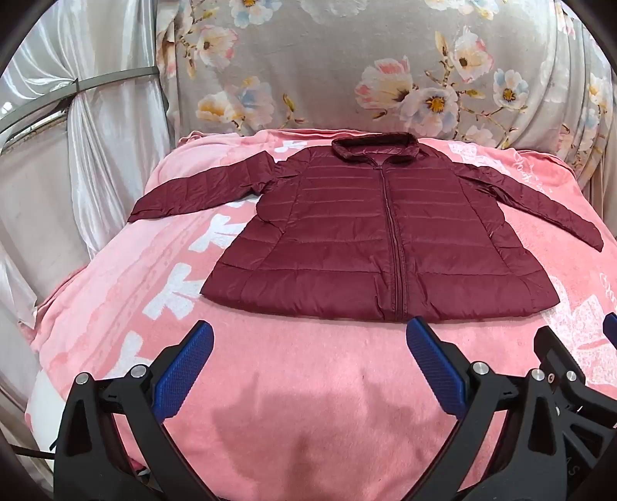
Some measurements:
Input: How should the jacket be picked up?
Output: Gently, pinching the fabric away from the zipper.
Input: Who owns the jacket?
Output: I can't tell from the photo who owns it.
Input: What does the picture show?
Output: A maroon quilted jacket is spread out on pink patterned bedding, with floral fabric behind it and black gripper fingers with blue pads in front.
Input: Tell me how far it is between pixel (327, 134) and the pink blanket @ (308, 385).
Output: 72.2cm.
